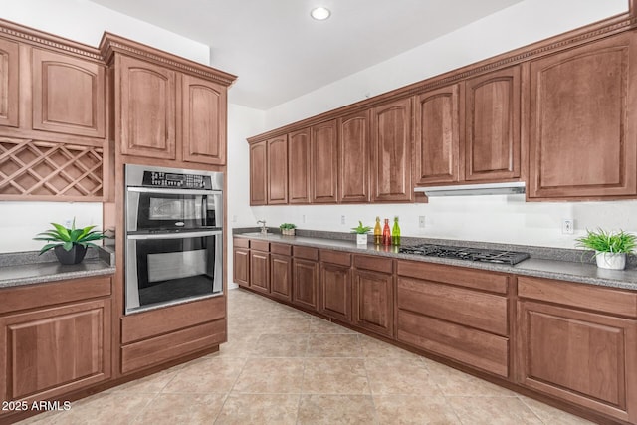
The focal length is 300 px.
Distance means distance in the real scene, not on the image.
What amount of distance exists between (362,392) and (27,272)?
2.38 meters

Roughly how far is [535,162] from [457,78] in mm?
955

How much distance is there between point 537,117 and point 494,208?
2.69ft

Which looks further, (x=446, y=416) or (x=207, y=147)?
(x=207, y=147)

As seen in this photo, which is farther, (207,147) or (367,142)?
(367,142)

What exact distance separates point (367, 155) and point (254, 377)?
235 cm

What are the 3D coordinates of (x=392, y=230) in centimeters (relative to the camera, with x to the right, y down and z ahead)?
(85, 20, 347)

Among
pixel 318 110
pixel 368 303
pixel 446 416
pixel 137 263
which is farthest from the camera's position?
pixel 318 110

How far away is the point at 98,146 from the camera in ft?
7.89

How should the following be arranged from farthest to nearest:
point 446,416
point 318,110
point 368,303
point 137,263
point 318,110, point 368,303, point 137,263, point 446,416

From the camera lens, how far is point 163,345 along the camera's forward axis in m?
2.37

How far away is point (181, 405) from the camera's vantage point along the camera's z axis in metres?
1.99

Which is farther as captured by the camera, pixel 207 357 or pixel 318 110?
pixel 318 110

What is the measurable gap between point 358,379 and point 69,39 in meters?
3.33

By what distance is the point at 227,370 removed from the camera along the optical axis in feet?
7.97

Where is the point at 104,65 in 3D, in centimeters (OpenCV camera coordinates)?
(-168, -115, 237)

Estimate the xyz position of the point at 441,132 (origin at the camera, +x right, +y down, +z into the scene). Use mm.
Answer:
(1092, -707, 2695)

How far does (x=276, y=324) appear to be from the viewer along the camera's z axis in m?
3.37

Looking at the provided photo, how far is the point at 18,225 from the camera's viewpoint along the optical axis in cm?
224

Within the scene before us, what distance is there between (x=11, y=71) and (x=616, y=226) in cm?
427

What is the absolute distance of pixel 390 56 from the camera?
3.43 m

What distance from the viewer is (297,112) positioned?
15.5 ft

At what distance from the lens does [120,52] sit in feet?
7.16
